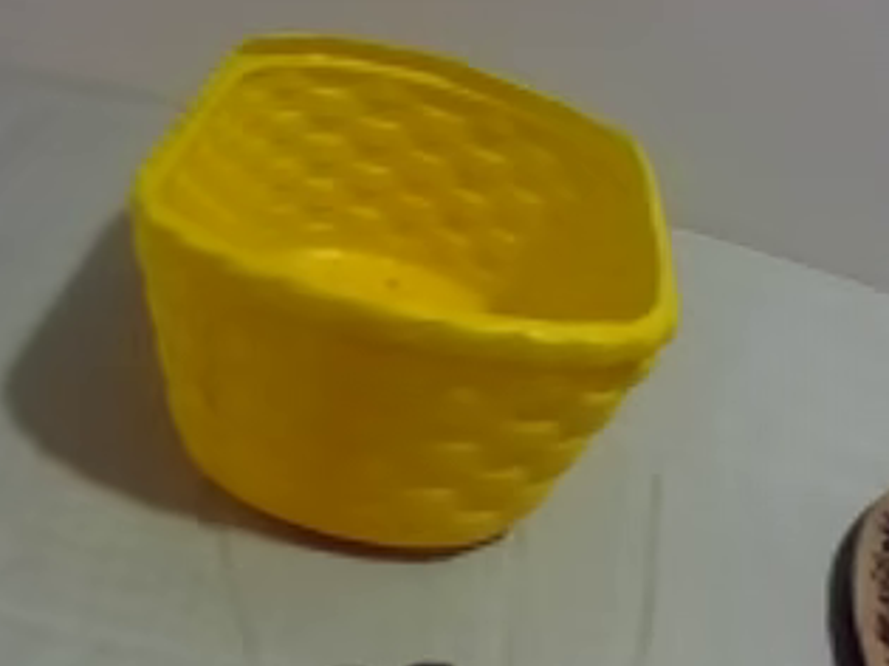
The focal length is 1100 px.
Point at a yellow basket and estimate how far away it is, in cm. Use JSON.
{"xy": [402, 235], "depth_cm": 55.4}
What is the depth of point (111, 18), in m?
0.631
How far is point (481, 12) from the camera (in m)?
0.629
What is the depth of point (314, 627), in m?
0.374
